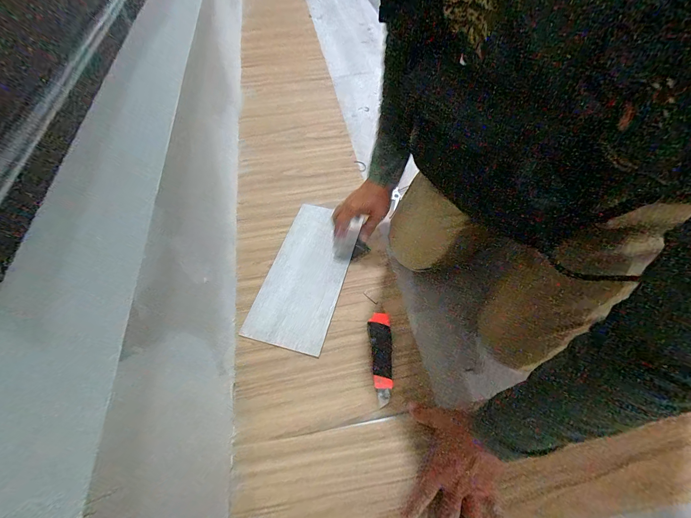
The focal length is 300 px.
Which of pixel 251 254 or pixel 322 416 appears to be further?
pixel 251 254

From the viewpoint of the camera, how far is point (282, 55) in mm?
1218

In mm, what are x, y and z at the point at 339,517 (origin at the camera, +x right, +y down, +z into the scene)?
(-8, 338, 397)

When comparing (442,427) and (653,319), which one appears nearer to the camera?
(653,319)

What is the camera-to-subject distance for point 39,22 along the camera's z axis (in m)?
0.207

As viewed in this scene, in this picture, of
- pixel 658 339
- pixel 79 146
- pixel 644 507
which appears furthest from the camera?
pixel 644 507

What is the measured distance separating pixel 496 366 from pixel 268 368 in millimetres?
357

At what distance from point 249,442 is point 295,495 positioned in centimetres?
9.6

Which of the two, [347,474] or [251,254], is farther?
[251,254]

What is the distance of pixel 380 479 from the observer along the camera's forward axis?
41.7cm

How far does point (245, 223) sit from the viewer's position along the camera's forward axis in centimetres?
70.1

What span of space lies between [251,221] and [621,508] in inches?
30.67

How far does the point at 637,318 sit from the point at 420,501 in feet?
1.078

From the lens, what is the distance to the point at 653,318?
0.278 metres

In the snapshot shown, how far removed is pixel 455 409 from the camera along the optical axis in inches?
17.47

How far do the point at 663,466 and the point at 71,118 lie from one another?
766mm

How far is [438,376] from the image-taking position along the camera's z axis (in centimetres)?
47.6

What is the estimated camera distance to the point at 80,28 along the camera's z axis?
25.2 cm

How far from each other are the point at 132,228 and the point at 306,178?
1.787 ft

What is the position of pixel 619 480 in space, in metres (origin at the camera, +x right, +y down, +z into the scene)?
(0.371, 0.300, 0.413)

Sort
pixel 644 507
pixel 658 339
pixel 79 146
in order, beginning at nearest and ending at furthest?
pixel 79 146 < pixel 658 339 < pixel 644 507

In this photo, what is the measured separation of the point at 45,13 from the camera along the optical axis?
8.43 inches

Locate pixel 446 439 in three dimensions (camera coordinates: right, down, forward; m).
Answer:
(0.140, 0.252, 0.425)
